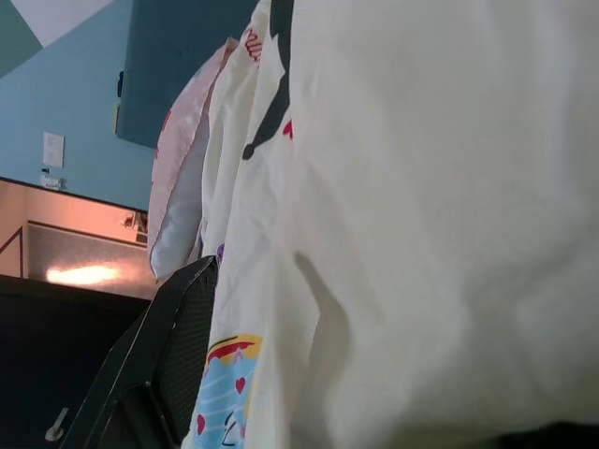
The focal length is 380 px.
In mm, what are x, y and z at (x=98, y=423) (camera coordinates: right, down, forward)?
(-33, 33, 62)

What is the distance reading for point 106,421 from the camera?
62mm

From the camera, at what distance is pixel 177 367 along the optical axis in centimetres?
7.8

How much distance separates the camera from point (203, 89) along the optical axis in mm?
612

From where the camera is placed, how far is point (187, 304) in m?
0.087

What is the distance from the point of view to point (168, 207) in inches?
23.70

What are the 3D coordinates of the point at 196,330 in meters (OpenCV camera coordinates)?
(-0.025, 0.026, 0.090)

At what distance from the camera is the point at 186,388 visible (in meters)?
0.082

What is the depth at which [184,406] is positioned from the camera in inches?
3.15

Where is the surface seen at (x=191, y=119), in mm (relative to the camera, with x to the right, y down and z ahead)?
(-176, -164, 617)

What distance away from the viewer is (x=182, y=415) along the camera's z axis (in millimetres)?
79

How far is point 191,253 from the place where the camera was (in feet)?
2.058

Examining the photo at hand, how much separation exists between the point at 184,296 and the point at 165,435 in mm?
27
